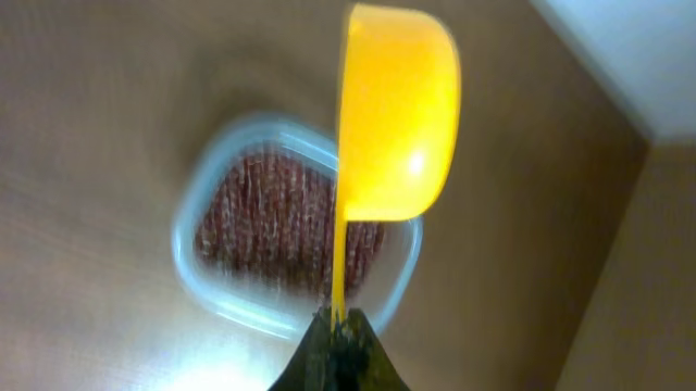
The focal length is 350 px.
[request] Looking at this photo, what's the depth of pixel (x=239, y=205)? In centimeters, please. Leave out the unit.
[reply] 23.0
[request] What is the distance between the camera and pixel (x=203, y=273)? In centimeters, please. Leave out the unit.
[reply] 20.9
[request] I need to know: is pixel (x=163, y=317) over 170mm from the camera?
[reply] yes
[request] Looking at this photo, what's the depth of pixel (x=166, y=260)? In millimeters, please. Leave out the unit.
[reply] 260
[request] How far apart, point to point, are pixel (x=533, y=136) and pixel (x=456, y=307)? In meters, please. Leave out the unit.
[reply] 0.218
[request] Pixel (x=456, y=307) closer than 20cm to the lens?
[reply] no
